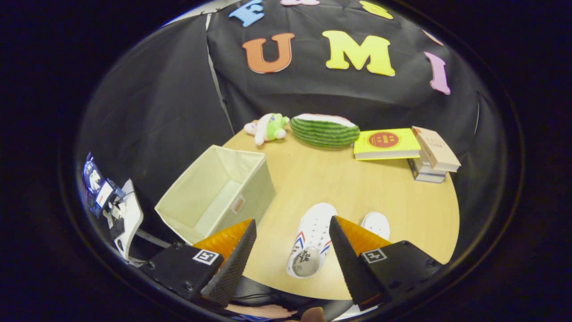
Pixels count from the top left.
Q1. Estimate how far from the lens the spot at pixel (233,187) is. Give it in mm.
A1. 463 millimetres

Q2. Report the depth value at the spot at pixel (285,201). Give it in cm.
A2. 41.7 centimetres

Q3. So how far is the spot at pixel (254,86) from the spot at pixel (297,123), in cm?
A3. 43.5 centimetres

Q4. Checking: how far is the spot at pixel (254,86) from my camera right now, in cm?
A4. 72.5 centimetres

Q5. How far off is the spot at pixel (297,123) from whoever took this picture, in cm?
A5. 58.5 centimetres

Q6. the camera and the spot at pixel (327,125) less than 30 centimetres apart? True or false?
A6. False

